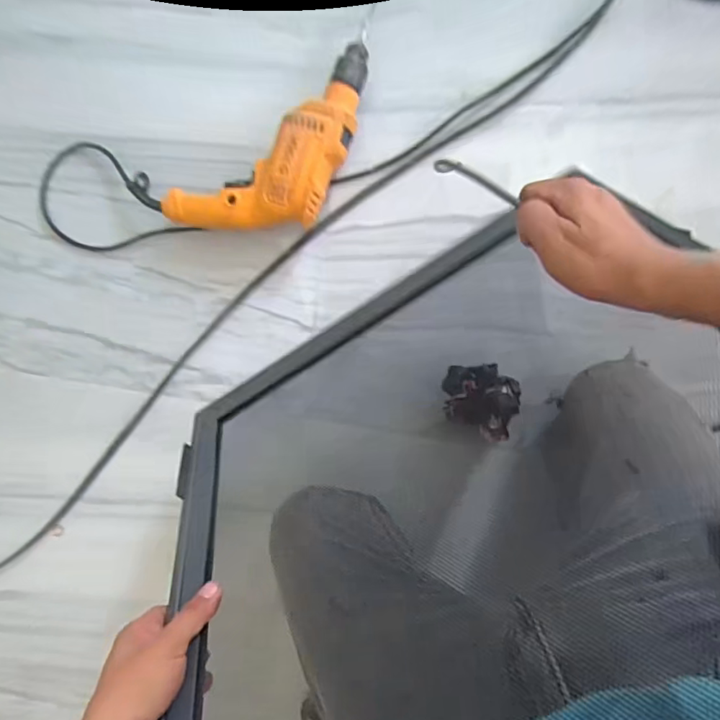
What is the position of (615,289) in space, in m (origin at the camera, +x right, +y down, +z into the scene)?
(0.159, -0.044, 0.338)

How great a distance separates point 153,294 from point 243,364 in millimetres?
152

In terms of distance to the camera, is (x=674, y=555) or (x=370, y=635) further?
(x=370, y=635)

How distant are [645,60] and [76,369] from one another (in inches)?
32.39

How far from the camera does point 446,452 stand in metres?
0.682

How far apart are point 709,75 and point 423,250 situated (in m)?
0.398

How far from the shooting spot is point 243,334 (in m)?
0.728

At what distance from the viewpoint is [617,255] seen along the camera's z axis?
1.090ft

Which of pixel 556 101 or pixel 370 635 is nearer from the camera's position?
pixel 370 635

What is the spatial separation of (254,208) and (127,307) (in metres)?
0.228

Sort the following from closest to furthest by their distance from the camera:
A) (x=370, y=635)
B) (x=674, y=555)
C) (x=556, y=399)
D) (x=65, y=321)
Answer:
(x=674, y=555) < (x=370, y=635) < (x=556, y=399) < (x=65, y=321)

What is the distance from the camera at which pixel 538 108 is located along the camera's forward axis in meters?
0.667

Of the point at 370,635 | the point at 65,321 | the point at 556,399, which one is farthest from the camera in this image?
the point at 65,321

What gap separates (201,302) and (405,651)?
1.573ft

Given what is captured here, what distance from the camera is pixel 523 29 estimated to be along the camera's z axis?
2.175 ft

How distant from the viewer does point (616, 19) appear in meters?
0.652

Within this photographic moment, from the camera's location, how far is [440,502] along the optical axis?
2.224 feet

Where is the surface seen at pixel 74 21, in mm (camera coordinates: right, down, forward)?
(-396, -470, 757)

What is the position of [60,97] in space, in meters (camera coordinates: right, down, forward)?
(-0.429, -0.377, 0.783)

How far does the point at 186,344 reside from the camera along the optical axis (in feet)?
2.405

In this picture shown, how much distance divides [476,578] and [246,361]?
0.399m

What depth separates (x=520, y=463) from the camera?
65.5cm
